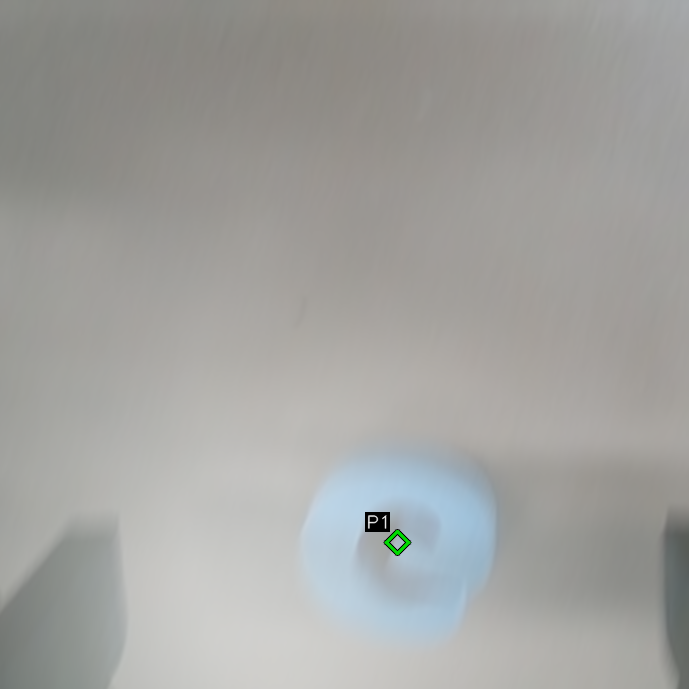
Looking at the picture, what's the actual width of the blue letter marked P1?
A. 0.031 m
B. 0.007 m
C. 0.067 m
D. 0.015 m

A. 0.031 m

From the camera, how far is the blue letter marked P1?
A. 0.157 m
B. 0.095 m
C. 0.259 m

A. 0.157 m

